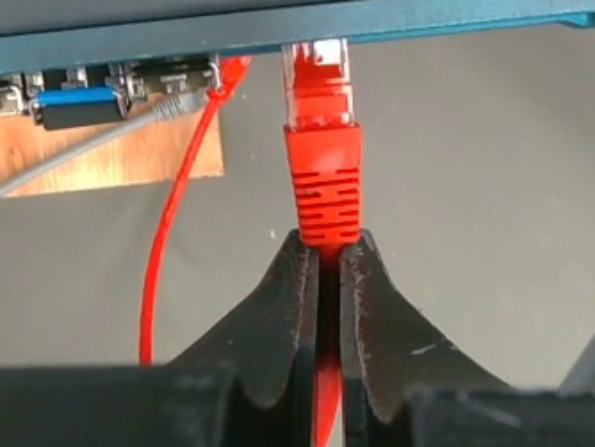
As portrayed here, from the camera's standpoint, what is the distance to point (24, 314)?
394 millimetres

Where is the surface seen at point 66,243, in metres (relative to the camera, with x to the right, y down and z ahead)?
(-0.127, 0.010, 0.391)

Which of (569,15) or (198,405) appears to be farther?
(569,15)

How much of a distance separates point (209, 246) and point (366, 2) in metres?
0.311

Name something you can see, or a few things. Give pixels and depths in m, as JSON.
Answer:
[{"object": "plug", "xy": [321, 129], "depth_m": 0.119}]

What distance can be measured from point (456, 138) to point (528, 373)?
0.148 m

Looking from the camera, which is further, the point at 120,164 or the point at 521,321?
the point at 521,321

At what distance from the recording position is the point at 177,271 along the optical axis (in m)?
0.398

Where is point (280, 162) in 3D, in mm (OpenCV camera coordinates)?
(-10, -35, 396)

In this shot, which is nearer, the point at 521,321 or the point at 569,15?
the point at 569,15

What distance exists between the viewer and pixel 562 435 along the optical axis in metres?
0.033

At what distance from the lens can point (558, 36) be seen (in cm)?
40.2

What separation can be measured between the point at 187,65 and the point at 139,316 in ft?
1.031

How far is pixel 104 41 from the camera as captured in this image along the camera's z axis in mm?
94

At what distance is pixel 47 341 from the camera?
39.6cm

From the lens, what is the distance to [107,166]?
379 millimetres

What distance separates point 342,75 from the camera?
0.389 ft

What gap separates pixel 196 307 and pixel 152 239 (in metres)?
0.046
